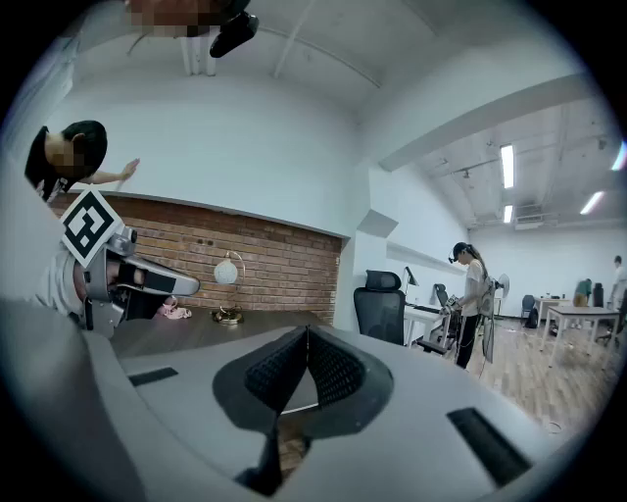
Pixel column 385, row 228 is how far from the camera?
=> From the viewpoint of this photo, pixel column 385, row 228 is 128 cm away.
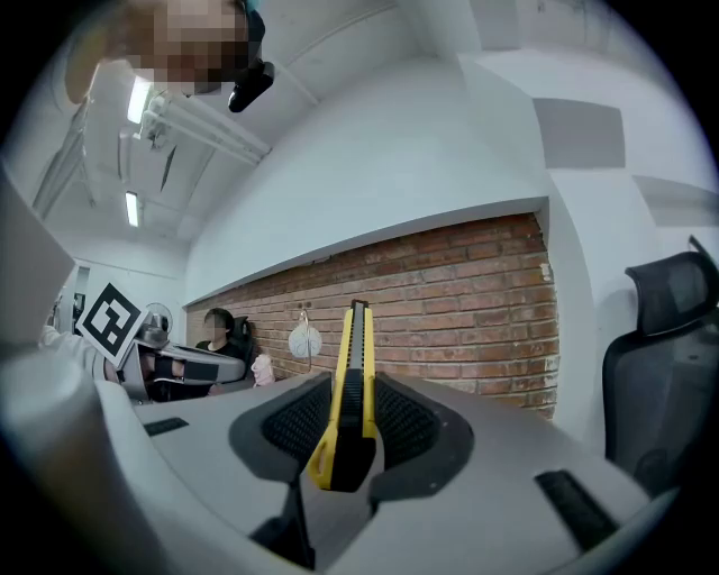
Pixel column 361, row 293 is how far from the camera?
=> From the viewpoint of this photo, pixel column 361, row 293 is 74 cm away.
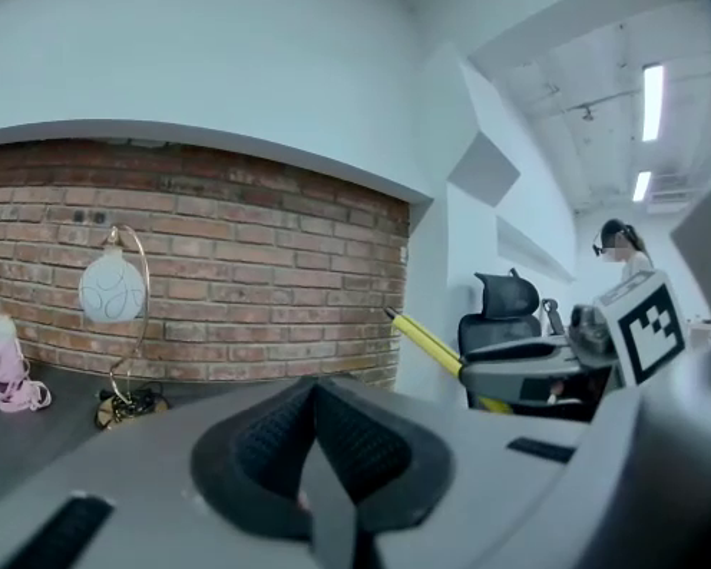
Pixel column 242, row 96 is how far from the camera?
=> From the viewpoint of this photo, pixel column 242, row 96 is 39 cm away.
